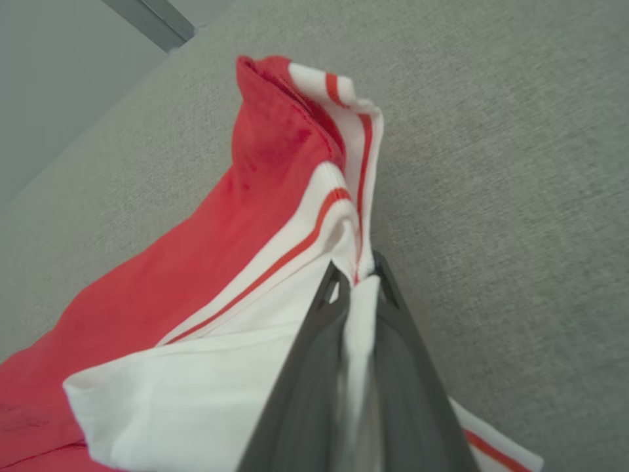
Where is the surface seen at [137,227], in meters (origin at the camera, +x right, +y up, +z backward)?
(-0.094, 0.004, -0.180)

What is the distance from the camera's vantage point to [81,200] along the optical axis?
209 mm

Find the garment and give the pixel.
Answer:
(241, 216)

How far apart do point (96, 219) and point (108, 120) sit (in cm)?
7.0

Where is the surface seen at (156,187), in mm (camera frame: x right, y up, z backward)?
(-84, 26, -180)

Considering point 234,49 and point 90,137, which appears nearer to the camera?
point 234,49

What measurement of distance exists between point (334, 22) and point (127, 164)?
0.460 feet

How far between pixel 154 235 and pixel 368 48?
140 mm

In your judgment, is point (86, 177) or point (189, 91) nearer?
point (189, 91)

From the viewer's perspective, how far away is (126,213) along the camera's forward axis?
0.610 ft

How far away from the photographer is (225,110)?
17.3 cm

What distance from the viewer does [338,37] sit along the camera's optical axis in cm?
15.1

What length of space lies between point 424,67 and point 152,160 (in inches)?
5.91

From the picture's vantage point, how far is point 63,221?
0.698 ft

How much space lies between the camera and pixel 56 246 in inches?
8.25

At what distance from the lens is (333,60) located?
149mm

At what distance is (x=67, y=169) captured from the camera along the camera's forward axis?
226 mm
